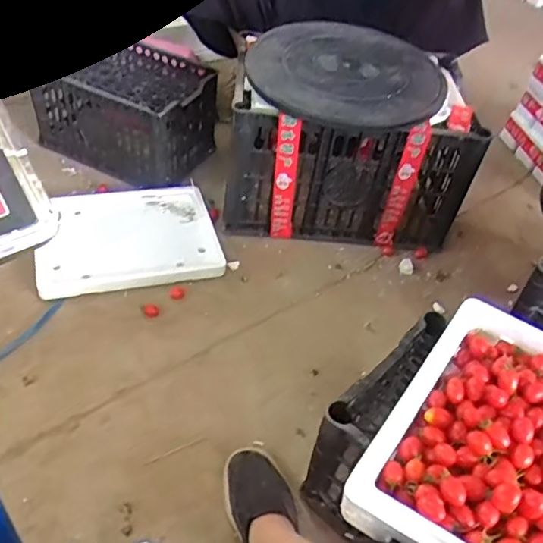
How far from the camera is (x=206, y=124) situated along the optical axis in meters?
1.30

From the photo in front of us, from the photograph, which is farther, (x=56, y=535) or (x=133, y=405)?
(x=133, y=405)

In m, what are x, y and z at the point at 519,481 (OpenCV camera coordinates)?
(0.263, 0.223, 0.615)

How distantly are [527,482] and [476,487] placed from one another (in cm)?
5.6

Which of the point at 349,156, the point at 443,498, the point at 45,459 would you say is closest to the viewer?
the point at 443,498

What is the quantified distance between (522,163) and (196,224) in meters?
0.83

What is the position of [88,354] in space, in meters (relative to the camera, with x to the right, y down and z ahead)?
(-0.311, 0.141, 0.984)

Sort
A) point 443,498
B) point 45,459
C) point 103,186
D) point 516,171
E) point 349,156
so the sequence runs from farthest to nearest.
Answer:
point 516,171 → point 103,186 → point 349,156 → point 45,459 → point 443,498

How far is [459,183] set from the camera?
3.619ft

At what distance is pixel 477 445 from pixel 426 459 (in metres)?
0.06

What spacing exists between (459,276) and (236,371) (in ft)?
1.70

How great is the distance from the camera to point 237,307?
1.09m

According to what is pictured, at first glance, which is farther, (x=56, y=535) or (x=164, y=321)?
(x=164, y=321)

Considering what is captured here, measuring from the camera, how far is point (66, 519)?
31.46 inches

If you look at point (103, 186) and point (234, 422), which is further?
point (103, 186)

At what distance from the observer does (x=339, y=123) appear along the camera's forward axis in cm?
100.3

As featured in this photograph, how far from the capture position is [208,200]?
1.28 meters

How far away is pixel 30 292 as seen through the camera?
1024 mm

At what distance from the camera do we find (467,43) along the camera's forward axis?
1.13 m

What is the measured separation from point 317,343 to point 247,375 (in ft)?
0.46

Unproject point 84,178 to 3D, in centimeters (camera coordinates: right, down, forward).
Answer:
(-41.1, -20.4, 127.3)

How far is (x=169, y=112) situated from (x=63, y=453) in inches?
25.85

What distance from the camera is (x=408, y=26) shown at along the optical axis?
4.122ft
